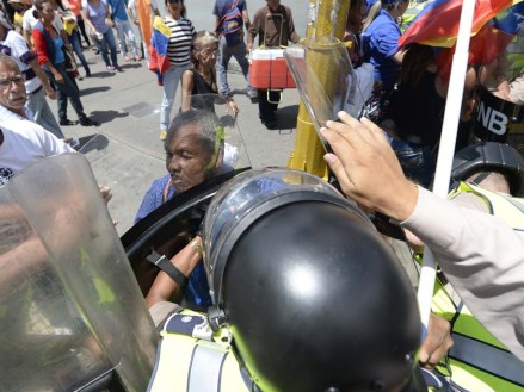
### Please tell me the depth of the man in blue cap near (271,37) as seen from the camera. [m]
3.97

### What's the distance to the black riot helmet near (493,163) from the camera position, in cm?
126

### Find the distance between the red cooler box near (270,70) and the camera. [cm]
337

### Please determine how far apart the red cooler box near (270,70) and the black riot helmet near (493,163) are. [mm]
2302

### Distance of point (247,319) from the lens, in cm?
78

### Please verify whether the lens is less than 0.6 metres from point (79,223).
no

